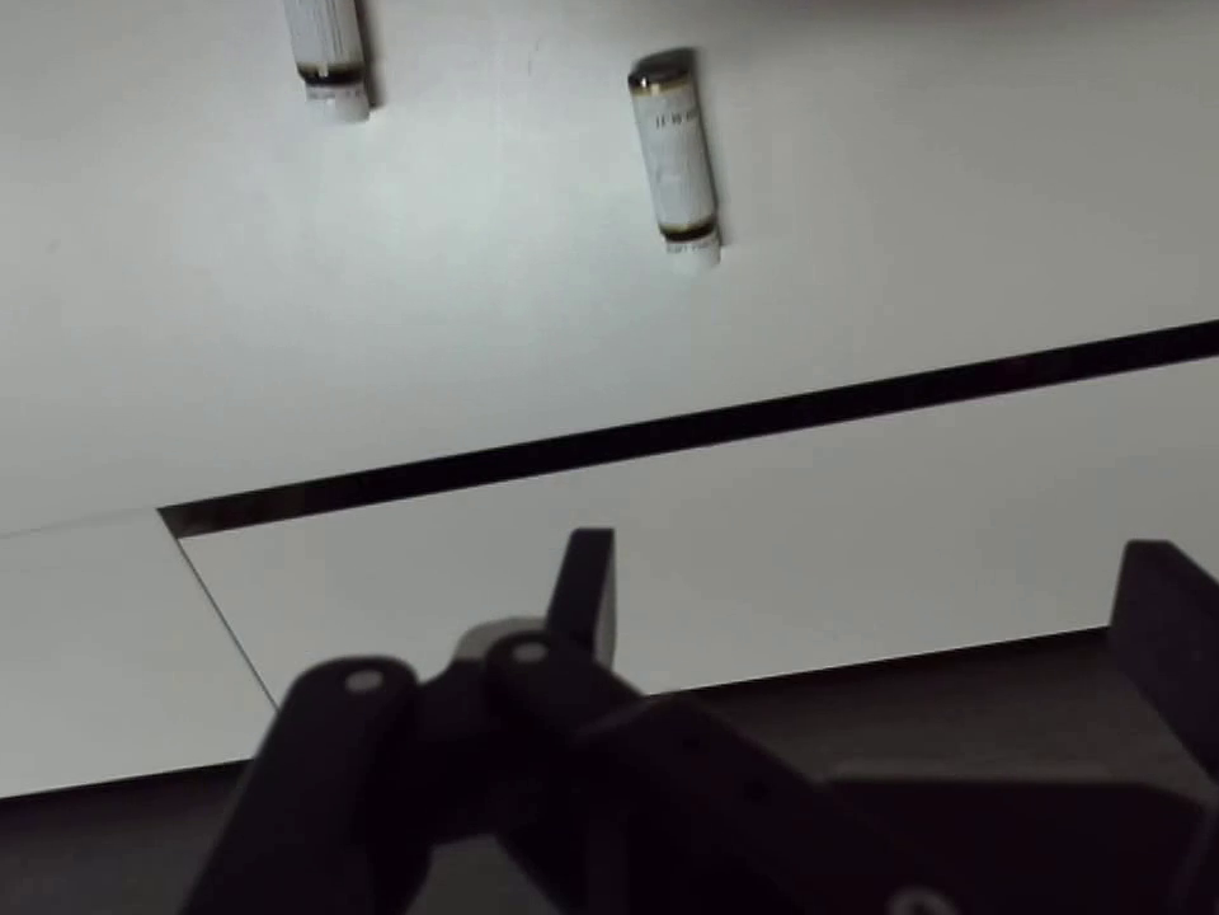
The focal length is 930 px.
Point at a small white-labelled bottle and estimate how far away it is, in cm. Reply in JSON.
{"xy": [659, 78], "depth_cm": 34.4}
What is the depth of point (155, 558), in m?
0.474
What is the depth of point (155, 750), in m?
0.545
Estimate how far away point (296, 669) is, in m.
0.514
